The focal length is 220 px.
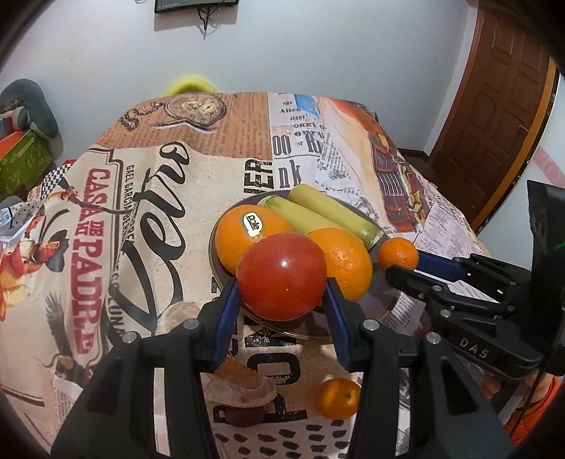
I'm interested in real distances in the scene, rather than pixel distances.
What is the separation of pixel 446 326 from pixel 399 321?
10.6cm

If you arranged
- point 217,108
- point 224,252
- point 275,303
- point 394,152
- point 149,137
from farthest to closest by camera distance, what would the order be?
1. point 394,152
2. point 217,108
3. point 149,137
4. point 224,252
5. point 275,303

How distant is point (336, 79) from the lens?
107.2cm

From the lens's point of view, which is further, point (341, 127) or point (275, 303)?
point (341, 127)

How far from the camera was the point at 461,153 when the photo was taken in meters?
1.362

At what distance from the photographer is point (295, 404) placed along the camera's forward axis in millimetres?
122

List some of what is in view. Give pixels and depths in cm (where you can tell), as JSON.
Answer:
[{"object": "sticker", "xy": [253, 222], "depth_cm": 15.3}, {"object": "loose mandarin", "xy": [338, 397], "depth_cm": 11.0}, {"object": "red tomato", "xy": [281, 276], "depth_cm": 9.7}, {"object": "printed tablecloth", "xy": [148, 198], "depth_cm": 20.7}, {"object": "wooden door", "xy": [494, 106]}]

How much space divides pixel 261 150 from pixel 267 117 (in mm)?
114

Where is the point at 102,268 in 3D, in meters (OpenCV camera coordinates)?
(-0.183, 0.042, 0.162)

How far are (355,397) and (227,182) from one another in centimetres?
27.7

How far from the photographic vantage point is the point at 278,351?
149mm

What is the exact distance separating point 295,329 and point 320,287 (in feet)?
0.185

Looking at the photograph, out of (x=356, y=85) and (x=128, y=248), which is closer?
(x=128, y=248)

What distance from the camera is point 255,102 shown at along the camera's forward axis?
422 mm

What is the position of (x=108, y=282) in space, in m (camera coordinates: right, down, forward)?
(-0.172, 0.054, 0.157)

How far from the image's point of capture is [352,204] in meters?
0.284

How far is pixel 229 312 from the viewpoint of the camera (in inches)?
3.48

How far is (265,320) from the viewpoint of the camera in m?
0.142
